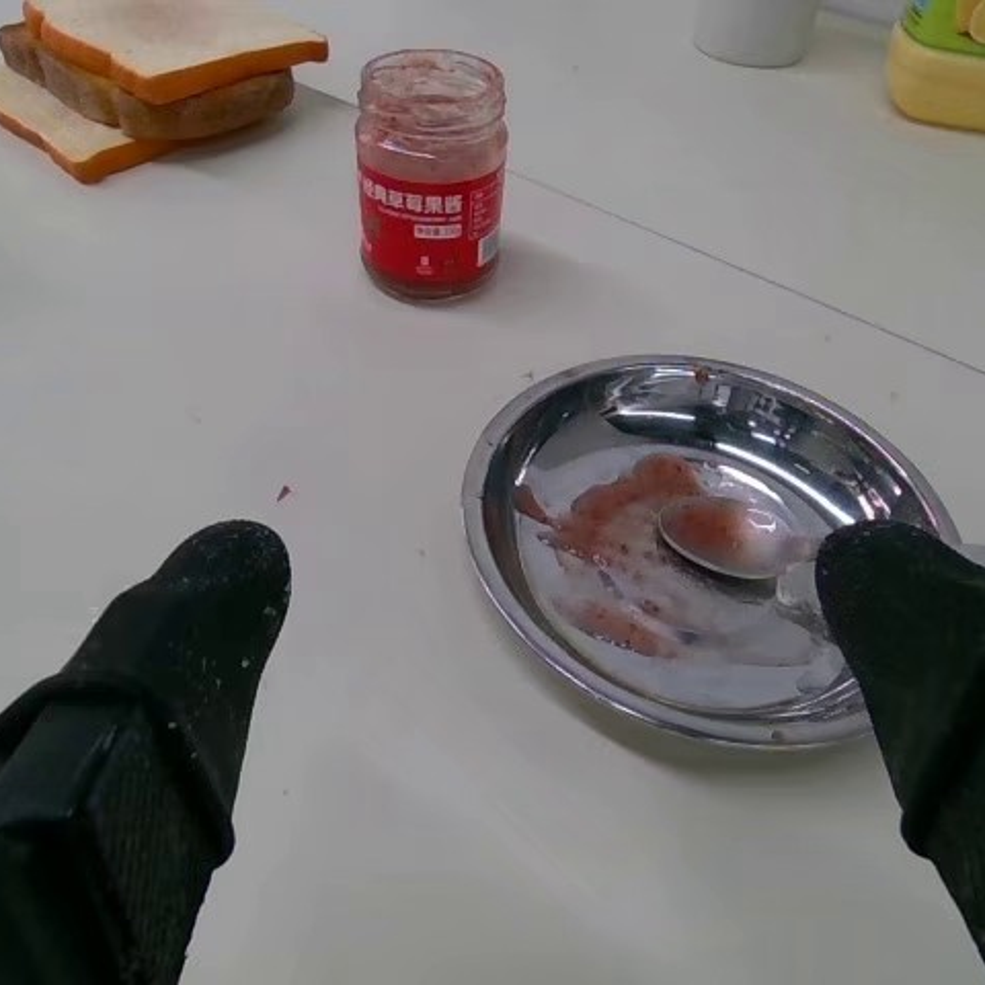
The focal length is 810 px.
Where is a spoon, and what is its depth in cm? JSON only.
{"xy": [723, 534], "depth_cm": 25.5}
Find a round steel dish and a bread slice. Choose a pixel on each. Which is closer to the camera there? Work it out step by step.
Round steel dish: at (764, 440), depth ≈ 27.4 cm
Bread slice: at (163, 50), depth ≈ 39.1 cm
Compare the depths: 27.4 < 39.1
Answer: round steel dish
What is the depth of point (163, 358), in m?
0.30
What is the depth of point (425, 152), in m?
0.29
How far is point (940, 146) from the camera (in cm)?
47.1
